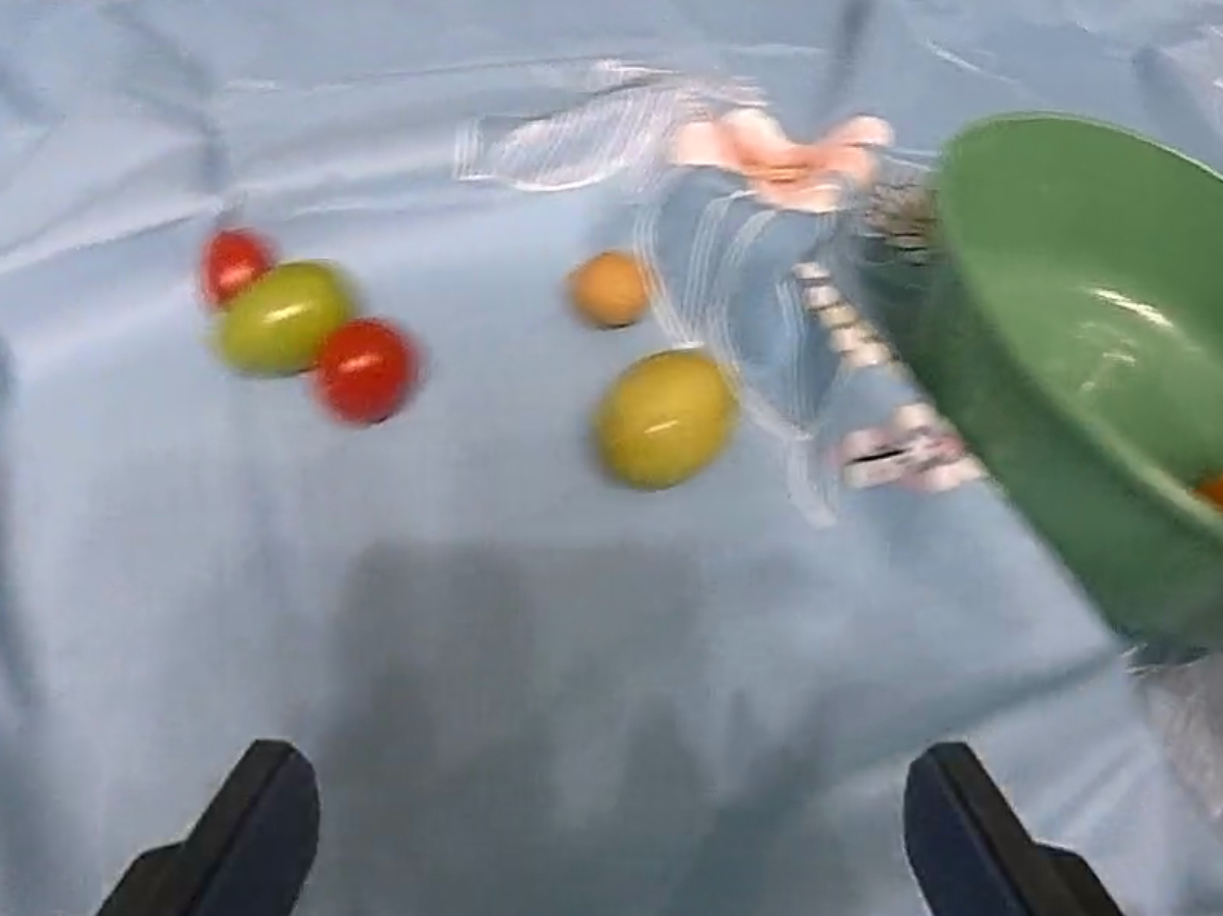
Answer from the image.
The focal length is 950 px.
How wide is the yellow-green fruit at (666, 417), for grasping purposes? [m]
My estimate is 0.043 m.
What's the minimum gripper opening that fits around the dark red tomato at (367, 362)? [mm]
roughly 29 mm
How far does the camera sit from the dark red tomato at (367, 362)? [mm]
The dark red tomato at (367, 362) sits about 259 mm away.
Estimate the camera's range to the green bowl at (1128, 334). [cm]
34.4 cm or so.
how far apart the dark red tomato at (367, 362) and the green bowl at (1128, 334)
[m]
Around 0.294 m.
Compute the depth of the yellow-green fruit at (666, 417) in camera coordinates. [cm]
Around 25.8 cm.
